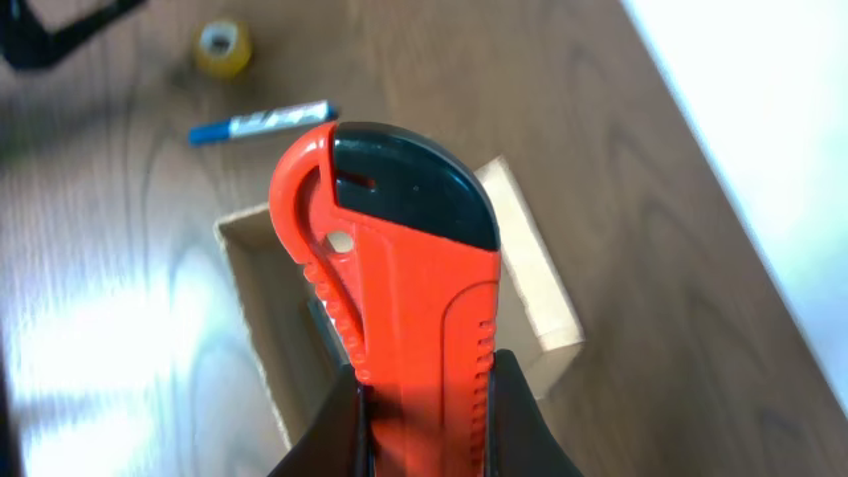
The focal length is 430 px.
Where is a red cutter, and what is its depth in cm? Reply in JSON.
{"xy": [366, 183], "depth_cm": 6.8}
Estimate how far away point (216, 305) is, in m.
0.387
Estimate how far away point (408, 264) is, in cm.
7.1
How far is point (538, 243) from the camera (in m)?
0.421
